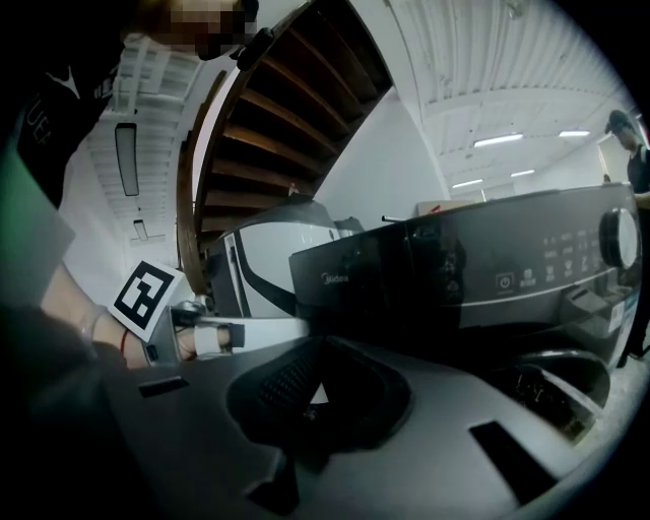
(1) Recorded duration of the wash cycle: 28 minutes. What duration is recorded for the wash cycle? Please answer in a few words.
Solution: 28 minutes
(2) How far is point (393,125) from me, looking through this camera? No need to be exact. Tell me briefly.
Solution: Close to 1264 mm.
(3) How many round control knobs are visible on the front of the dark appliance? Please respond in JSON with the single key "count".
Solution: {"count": 1}
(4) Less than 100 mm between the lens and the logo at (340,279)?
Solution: no
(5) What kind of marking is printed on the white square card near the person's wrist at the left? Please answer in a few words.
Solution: A black-and-white fiducial marker pattern
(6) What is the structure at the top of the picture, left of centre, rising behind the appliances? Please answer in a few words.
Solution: A curved wooden staircase
